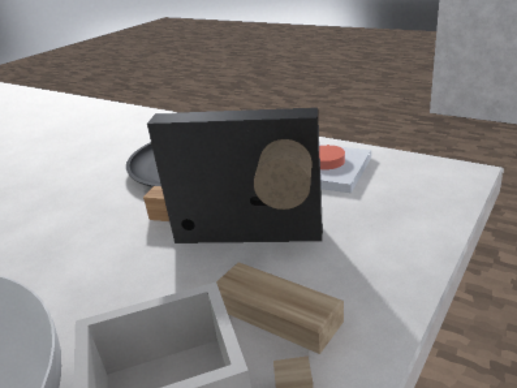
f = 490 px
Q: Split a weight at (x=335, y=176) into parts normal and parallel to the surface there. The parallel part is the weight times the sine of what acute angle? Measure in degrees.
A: 2
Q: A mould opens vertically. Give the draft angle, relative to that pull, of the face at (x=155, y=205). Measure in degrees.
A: 2
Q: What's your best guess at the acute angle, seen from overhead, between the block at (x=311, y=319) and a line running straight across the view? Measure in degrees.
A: 36
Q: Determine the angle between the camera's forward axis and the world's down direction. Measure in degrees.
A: 60
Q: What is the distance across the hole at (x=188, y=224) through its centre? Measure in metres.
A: 0.011
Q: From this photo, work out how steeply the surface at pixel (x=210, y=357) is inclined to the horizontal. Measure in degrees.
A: 0
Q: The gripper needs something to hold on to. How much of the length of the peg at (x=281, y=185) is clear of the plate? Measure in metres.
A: 0.033
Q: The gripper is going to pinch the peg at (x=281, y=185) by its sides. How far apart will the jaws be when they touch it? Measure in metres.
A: 0.038
